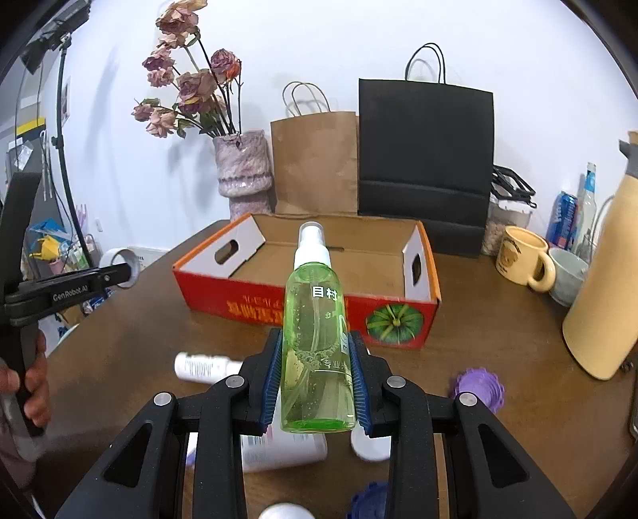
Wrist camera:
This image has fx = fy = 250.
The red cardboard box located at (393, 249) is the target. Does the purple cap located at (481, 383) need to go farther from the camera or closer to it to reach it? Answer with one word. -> farther
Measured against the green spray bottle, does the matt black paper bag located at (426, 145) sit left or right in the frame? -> right
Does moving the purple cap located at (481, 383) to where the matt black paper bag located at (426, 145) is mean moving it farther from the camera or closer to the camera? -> farther
